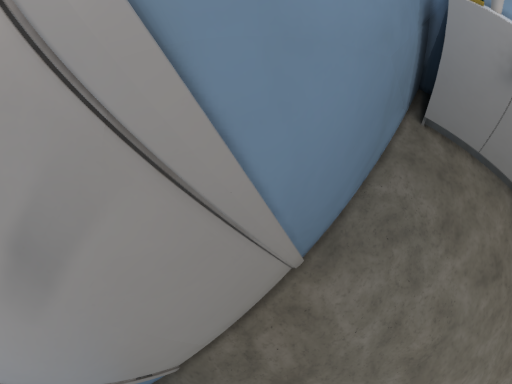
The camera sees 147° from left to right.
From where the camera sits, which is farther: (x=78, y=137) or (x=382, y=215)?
(x=382, y=215)

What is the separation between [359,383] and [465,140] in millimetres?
1281

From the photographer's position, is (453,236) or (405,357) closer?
(405,357)

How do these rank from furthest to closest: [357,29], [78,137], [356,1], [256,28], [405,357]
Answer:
1. [405,357]
2. [357,29]
3. [356,1]
4. [256,28]
5. [78,137]

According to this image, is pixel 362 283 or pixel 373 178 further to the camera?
pixel 373 178

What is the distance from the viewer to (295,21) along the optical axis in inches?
5.93

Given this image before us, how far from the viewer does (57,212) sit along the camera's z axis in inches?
4.04

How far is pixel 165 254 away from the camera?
0.221 meters

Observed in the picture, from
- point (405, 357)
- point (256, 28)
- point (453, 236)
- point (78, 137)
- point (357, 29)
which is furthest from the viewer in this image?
point (453, 236)

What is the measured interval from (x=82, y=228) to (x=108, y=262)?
0.188 ft

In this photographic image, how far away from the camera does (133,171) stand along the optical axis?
0.142m

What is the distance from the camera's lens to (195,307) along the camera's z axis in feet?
1.218

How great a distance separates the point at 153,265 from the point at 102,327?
6.77 inches

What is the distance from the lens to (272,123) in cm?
22.1

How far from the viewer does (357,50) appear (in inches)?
9.75

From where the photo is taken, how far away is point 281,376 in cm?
56.4

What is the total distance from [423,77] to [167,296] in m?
1.739

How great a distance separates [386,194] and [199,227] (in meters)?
0.864

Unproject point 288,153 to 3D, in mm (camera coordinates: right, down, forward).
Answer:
(47, -55, 279)

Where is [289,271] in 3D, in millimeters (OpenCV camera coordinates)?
(140, 333, 781)

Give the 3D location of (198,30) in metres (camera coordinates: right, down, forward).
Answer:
(-0.042, -0.118, 0.108)

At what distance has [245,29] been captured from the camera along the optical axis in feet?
0.424

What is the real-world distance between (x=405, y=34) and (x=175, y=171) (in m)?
0.748
